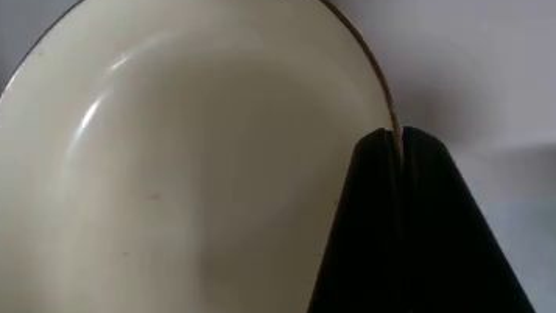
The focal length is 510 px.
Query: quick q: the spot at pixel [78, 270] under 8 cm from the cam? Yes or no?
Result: no
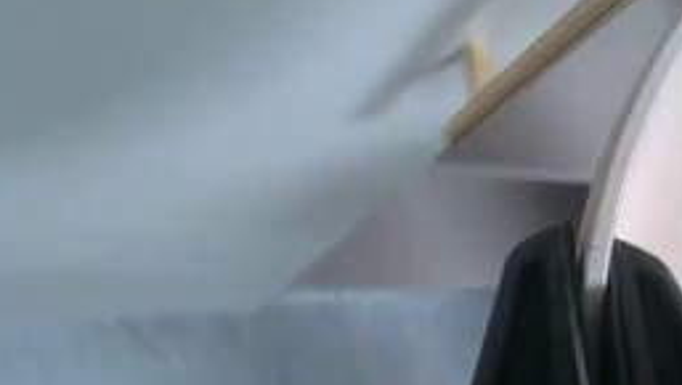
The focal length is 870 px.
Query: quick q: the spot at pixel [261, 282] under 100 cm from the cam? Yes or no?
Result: yes
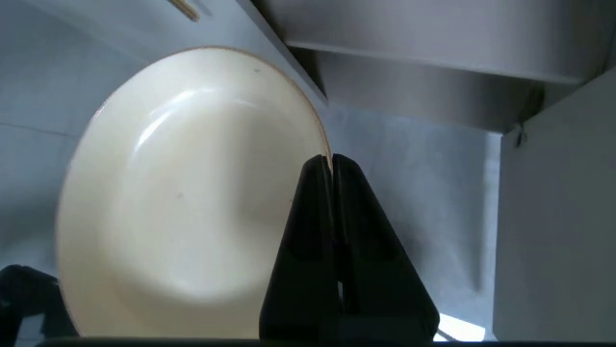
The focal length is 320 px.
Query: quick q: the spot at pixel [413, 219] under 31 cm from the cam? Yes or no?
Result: no
